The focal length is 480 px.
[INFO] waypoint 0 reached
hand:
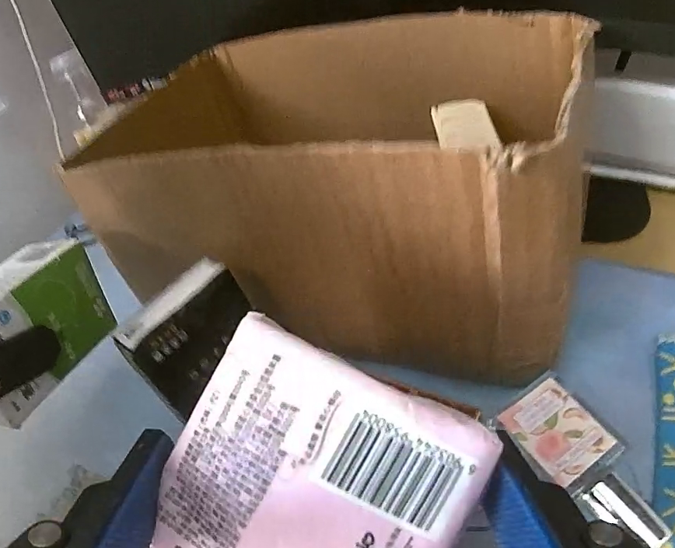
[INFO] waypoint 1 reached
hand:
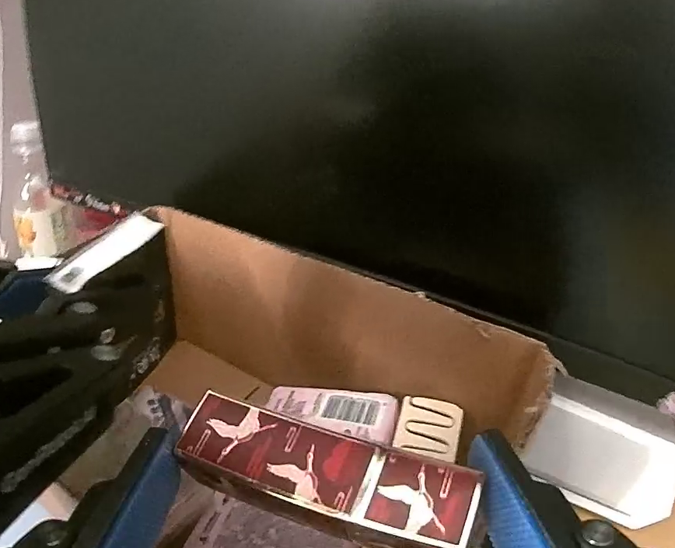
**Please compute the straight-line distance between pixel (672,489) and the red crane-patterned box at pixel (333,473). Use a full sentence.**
The actual distance between pixel (672,489) and the red crane-patterned box at pixel (333,473) is close to 0.221 meters.

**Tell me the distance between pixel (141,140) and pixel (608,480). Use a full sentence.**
Measured in 3D, the distance from pixel (141,140) to pixel (608,480) is 0.331 meters.

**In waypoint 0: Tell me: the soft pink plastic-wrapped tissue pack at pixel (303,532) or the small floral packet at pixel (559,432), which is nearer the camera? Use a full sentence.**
The soft pink plastic-wrapped tissue pack at pixel (303,532) and the small floral packet at pixel (559,432) differ in depth, and the closer of them is the soft pink plastic-wrapped tissue pack.

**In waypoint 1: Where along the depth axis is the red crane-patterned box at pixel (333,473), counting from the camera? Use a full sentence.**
The red crane-patterned box at pixel (333,473) appears at a camera distance of 0.101 meters.

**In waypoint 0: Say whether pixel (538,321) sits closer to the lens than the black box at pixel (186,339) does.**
Yes.

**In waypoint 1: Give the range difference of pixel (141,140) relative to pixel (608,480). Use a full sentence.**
The distance from the camera to pixel (141,140) minus the distance to pixel (608,480) comes out to 0.045 meters.

